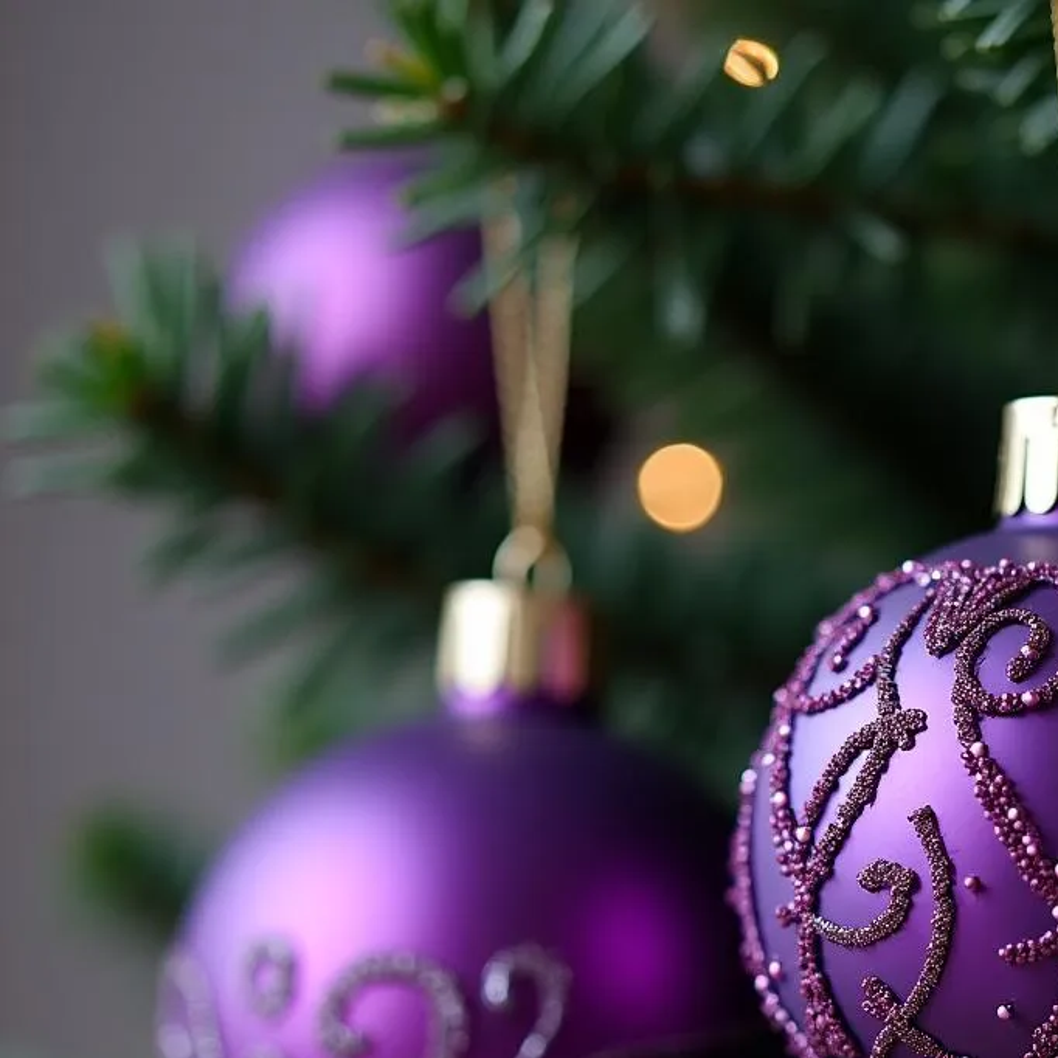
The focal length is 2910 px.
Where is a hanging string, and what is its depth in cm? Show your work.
Pixel: (529, 388)
Endpoints: (511, 194), (539, 579)
Apparent size = √((539 − 511)² + (579 − 194)²) = 386 px
Real size ≈ 5.1 cm
Distance from the camera = focal length × real size / apparent size = 2910 × 5.1 / 386 = 38.4 cm
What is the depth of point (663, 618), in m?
0.405
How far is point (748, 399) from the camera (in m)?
0.405
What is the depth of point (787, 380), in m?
0.394
